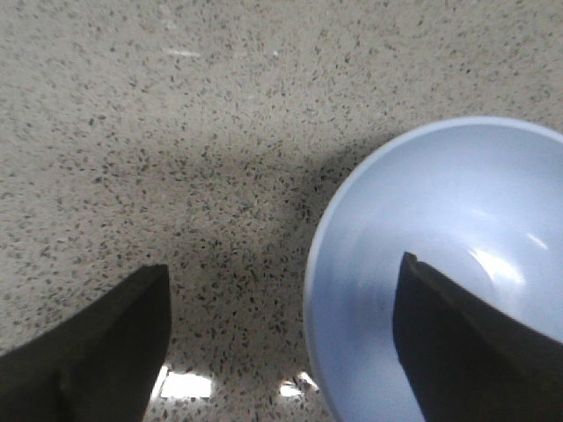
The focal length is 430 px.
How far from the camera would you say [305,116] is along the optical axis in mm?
210

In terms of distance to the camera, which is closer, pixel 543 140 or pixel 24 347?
pixel 24 347

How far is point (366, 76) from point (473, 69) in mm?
56

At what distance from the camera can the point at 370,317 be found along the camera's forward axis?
7.27 inches

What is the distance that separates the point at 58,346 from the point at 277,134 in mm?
150

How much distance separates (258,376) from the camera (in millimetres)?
184

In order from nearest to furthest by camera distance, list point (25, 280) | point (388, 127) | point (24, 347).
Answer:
point (24, 347) < point (25, 280) < point (388, 127)

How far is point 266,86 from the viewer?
0.21m

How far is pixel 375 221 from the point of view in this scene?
0.18 m

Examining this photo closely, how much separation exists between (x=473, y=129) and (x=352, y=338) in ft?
0.30

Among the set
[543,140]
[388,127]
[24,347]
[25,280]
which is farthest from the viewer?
[388,127]

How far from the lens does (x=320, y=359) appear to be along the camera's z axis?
13.5 cm

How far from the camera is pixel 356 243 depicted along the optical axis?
176 millimetres

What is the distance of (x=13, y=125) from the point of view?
0.20 m

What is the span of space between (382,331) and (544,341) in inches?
4.58

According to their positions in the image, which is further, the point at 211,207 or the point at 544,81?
the point at 544,81

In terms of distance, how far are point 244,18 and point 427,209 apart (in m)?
0.13

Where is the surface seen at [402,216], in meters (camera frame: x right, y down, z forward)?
(0.053, 0.011, 0.192)

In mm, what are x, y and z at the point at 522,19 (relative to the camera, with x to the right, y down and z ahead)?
(128, -92, 232)

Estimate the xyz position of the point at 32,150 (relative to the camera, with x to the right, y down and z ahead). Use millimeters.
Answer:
(-113, -18, 196)

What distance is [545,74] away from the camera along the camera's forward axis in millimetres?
226

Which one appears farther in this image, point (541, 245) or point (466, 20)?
point (466, 20)

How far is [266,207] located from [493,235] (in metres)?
0.10
